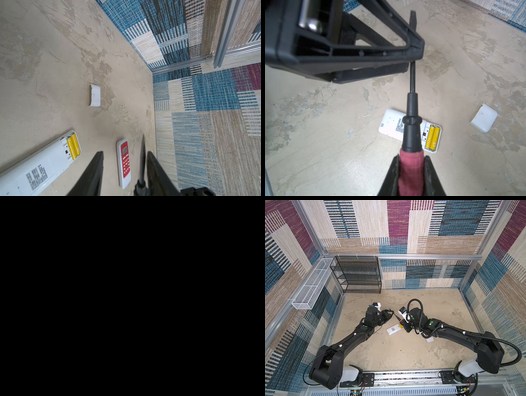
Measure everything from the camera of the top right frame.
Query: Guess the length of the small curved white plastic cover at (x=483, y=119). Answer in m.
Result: Around 0.054 m.
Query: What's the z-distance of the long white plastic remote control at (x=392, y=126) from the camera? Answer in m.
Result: Around 0.243 m.
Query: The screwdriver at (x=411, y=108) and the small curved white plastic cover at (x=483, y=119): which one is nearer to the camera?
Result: The screwdriver.
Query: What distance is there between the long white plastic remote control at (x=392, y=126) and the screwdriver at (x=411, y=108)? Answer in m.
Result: Around 0.163 m.
